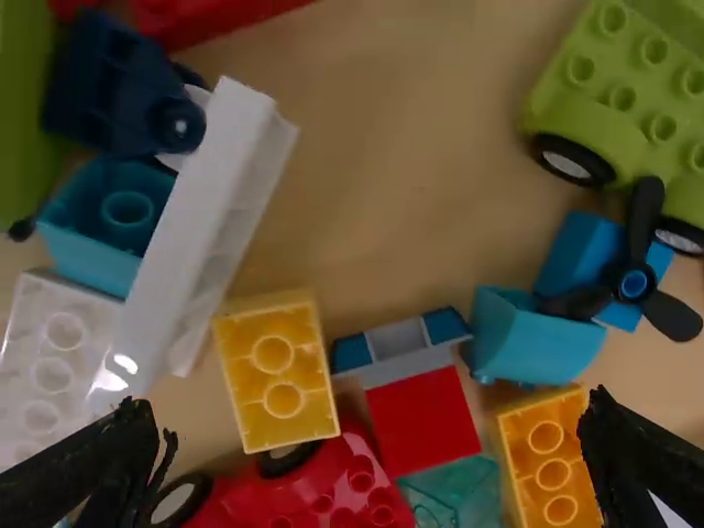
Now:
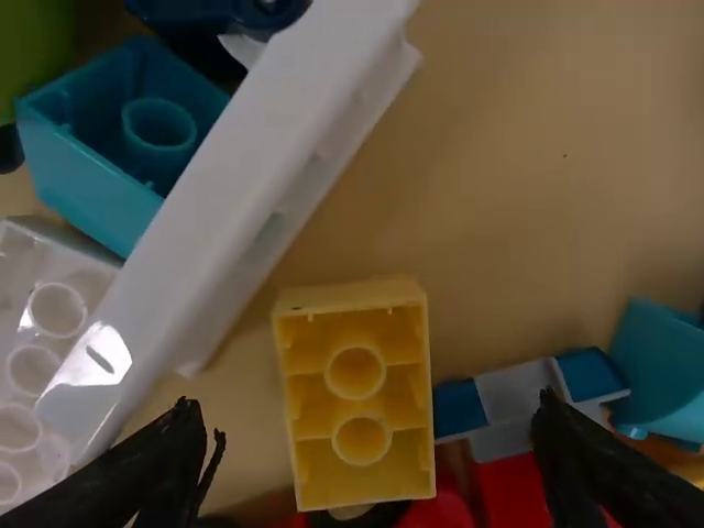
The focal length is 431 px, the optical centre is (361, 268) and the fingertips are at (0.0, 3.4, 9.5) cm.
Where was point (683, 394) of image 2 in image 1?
[497, 343]
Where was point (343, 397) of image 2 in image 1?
[266, 372]
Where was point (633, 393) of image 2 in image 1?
[475, 341]
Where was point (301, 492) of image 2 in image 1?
[246, 440]
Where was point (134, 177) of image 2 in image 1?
[119, 248]
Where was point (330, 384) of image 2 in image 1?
[256, 364]
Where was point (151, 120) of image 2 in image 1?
[121, 207]
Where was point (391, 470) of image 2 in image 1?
[306, 419]
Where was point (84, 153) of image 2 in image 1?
[83, 241]
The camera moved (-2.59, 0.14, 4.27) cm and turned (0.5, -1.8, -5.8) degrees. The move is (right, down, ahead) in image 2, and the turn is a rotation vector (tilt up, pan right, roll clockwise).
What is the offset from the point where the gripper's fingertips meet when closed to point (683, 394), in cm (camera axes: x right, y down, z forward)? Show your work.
In image 1: (497, 343)
Lens distortion: small
With the camera's turn undone = (497, 343) rotated by (-0.5, 1.8, 5.8) degrees = (504, 362)
Shift in x = 504 − 683 = -179 px
Pixels from centre = 504 − 361 = 143 px
Depth = (focal length × move right − pixels from centre × move ahead) ÷ shift = (431 × (-2.59) − 143 × 4.27) ÷ (-179) = (-1116.29 − 610.61) ÷ (-179) = -1726.9 ÷ (-179) = 9.6 cm
Right of the camera = (x − centre x) × depth ÷ focal length = (683 − 361) × 9.6 ÷ 431 = 7.2 cm
Down from the camera = (y − centre y) × depth ÷ focal length = (394 − 268) × 9.6 ÷ 431 = 2.8 cm
Offset = (right, down, depth) − fingertips = (7.2, 2.8, 9.6) − (0.0, 3.4, 9.5) = (7.2, -0.6, 0.1) cm
If I closed now, would that point be between the fingertips? no
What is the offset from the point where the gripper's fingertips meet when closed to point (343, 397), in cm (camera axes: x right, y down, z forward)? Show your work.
In image 1: (266, 372)
Lens distortion: small
With the camera's turn undone = (266, 372) rotated by (-0.5, 1.8, 5.8) degrees = (270, 366)
Shift in x = 270 − 343 = -73 px
Pixels from centre = 270 − 361 = -91 px
Depth = (focal length × move right − pixels from centre × move ahead) ÷ shift = (431 × (-2.59) − (-91) × 4.27) ÷ (-73) = (-1116.29 − (-388.57)) ÷ (-73) = -727.72 ÷ (-73) = 10.0 cm
Right of the camera = (x − centre x) × depth ÷ focal length = (343 − 361) × 10.0 ÷ 431 = -0.4 cm
Down from the camera = (y − centre y) × depth ÷ focal length = (397 − 268) × 10.0 ÷ 431 = 3.0 cm
Offset = (right, down, depth) − fingertips = (-0.4, 3.0, 10.0) − (0.0, 3.4, 9.5) = (-0.4, -0.4, 0.5) cm
If I closed now, would that point be between the fingertips? maybe
